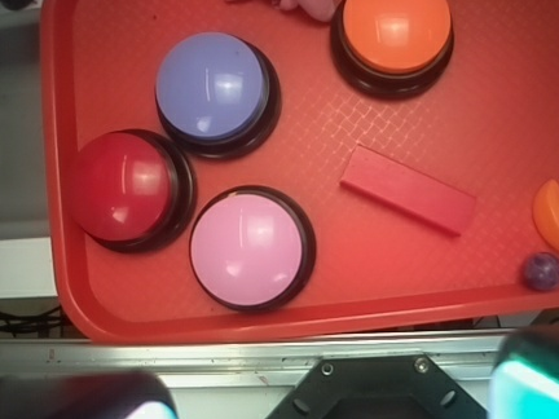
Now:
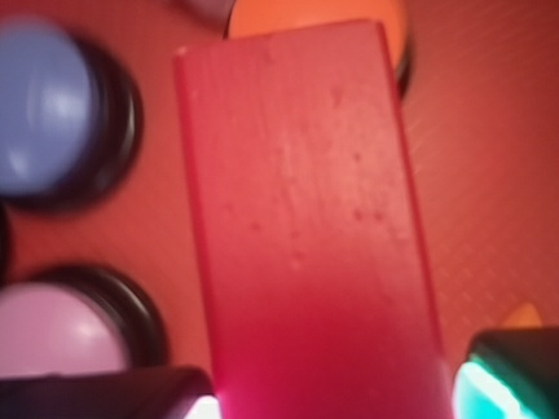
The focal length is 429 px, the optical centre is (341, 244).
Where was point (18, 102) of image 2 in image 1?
[212, 82]
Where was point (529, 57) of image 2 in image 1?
[527, 20]
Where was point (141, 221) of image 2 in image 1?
[288, 158]
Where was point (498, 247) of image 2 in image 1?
[524, 146]
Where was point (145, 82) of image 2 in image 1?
[278, 65]
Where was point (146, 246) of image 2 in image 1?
[293, 173]
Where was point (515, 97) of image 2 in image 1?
[521, 47]
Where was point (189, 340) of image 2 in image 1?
[329, 233]
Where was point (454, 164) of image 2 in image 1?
[488, 96]
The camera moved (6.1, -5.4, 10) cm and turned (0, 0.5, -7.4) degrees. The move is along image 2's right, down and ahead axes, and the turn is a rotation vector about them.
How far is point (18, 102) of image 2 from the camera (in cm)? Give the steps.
In image 1: (212, 82)
Lens distortion: too large to triangulate
Depth by eye ≈ 16.2 cm
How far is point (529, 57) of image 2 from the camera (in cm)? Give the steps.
In image 1: (527, 20)
Lens distortion: too large to triangulate
Depth by eye ≈ 20.1 cm
